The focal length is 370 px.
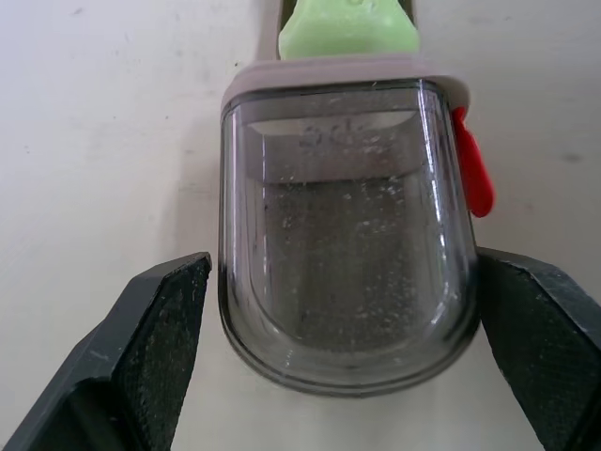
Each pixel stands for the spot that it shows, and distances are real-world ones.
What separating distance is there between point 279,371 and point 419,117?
0.233ft

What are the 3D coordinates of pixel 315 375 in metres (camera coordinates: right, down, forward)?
(0.003, 0.034, 0.083)

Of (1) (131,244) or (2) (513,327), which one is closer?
(2) (513,327)

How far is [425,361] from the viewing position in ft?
0.263

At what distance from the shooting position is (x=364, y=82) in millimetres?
96

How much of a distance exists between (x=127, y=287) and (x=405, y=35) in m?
0.112

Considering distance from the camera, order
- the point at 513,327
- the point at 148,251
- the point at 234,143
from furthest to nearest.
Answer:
1. the point at 148,251
2. the point at 234,143
3. the point at 513,327

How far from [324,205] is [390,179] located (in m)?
0.018

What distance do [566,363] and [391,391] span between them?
0.118 ft

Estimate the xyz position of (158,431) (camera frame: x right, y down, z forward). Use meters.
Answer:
(-0.027, 0.038, 0.067)

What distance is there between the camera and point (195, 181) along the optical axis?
0.142 m

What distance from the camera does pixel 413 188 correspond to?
0.295ft

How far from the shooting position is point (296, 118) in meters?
0.097

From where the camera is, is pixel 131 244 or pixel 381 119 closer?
pixel 381 119

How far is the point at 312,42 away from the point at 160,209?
81mm

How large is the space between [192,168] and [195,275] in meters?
0.061

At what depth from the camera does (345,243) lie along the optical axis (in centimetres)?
8.9

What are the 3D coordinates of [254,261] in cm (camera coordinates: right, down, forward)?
(-1.2, 0.9, 8.9)

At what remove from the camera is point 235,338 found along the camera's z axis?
8.6 centimetres

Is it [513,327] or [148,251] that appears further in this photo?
[148,251]

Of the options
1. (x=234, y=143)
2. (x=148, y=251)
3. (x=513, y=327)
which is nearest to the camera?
(x=513, y=327)

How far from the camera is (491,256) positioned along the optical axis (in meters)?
0.090

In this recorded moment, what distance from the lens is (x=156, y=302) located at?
70 mm
